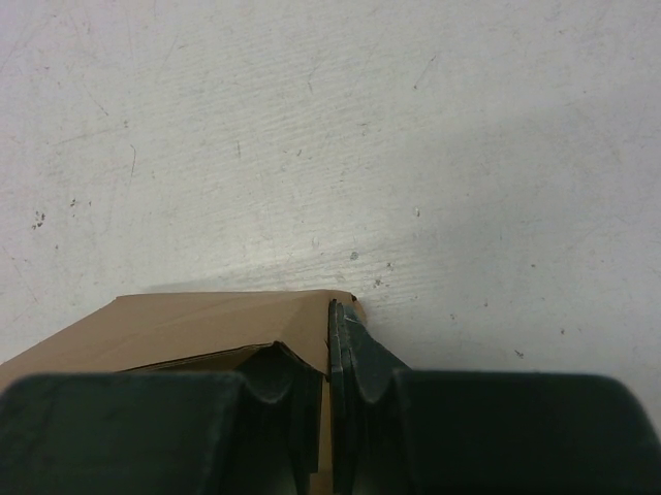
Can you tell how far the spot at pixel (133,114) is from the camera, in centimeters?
24.8
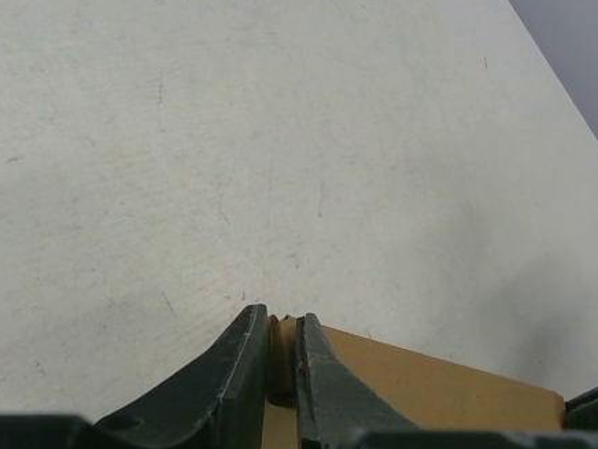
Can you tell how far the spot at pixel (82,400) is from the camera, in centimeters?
18.8
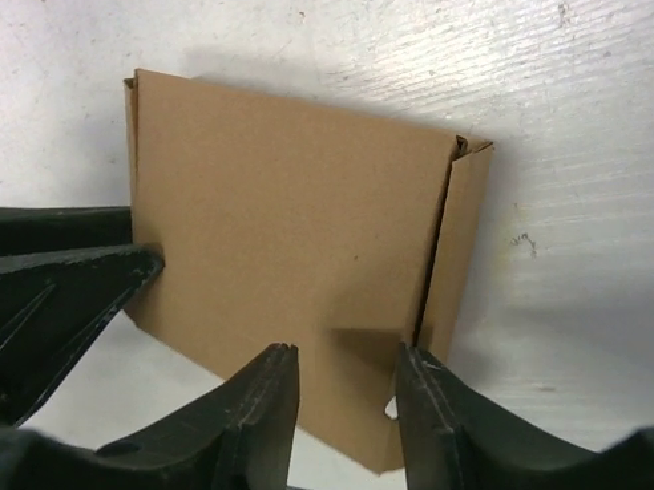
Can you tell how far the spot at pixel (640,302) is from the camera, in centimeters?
14.3
